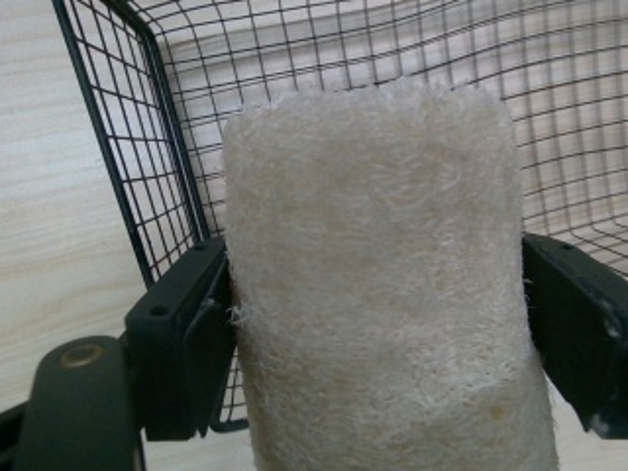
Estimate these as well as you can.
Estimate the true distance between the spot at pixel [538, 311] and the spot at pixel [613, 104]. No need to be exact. 20 cm
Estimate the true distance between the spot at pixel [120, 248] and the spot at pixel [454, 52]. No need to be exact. 19 cm
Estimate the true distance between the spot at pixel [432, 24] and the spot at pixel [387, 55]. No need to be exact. 3 cm
